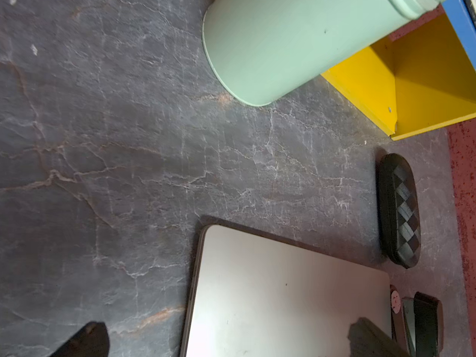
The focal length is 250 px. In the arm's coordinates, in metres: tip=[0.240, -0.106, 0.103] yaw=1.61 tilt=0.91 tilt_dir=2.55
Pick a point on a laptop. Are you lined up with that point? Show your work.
Laptop: pixel (276, 300)
Where the gripper would land if lowered vertically: (141, 295)
Offset right in the image ≈ 0.117 m
Offset up in the image ≈ -0.014 m
Image right, in the arm's axes = (cos(yaw), sin(yaw)) = (cos(1.61), sin(1.61)) = (-0.039, 0.999)
Image up, in the arm's axes = (-sin(yaw), cos(yaw)) = (-0.999, -0.039)
Move = offset right × image right + offset up × image up = 0.117 × (-0.039, 0.999) + (-0.014) × (-0.999, -0.039) = (0.009, 0.117) m
Goal = tip + move = (0.240, -0.106) + (0.009, 0.117) = (0.249, 0.011) m
Distance to move = √(0.009² + 0.117²) = 0.117 m
Lined up (within 0.02 m)? 0.117 ≥ 0.02, so no
